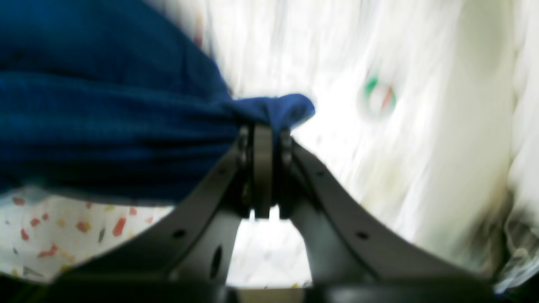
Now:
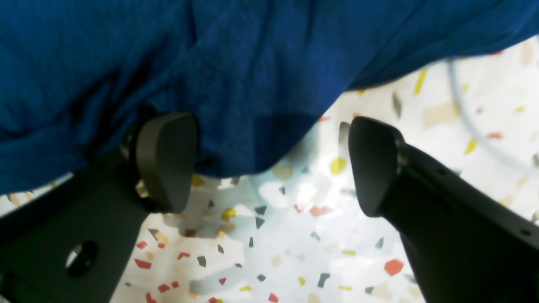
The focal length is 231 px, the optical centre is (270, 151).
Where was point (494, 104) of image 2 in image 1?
[240, 71]
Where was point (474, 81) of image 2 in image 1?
[228, 60]
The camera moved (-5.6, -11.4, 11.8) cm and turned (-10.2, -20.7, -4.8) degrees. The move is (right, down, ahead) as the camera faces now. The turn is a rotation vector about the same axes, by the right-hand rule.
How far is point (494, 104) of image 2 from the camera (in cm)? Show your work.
Same point in image 1: (240, 71)
Lens distortion: small
With the camera's turn undone = (240, 71) rotated by (10.2, 20.7, 4.8) degrees = (335, 19)
Shift in x = 335 - 494 = -159 px
Pixels from centre = 335 - 270 = 65 px
Depth = (focal length · move right - pixels from centre · move ahead) / shift = (231 · (-5.6) - 65 · 11.8) / (-159) = (-1293.6 - 767) / (-159) = -2060.6 / (-159) = 13.0 cm
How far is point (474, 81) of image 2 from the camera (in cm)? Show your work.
Same point in image 1: (228, 60)
Lens distortion: small
With the camera's turn undone = (228, 60) rotated by (10.2, 20.7, 4.8) degrees = (323, 7)
Shift in x = 323 - 474 = -151 px
Pixels from centre = 323 - 270 = 53 px
Depth = (focal length · move right - pixels from centre · move ahead) / shift = (231 · (-5.6) - 53 · 11.8) / (-151) = (-1293.6 - 625.4) / (-151) = -1919 / (-151) = 12.7 cm
